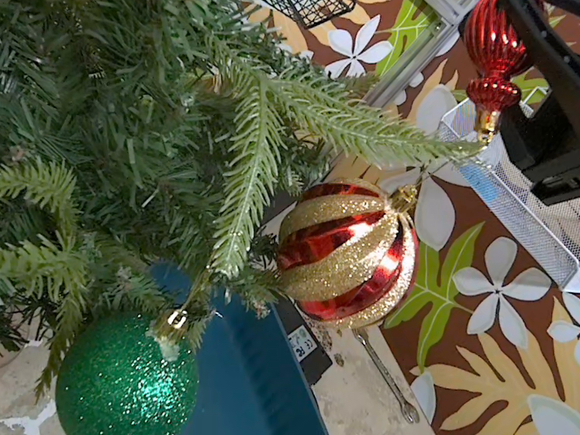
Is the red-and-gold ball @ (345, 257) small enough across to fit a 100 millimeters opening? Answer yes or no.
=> yes
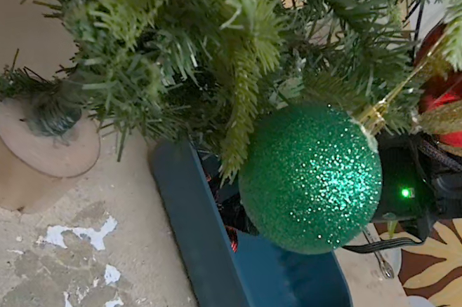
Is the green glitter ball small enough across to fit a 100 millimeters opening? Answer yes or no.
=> yes
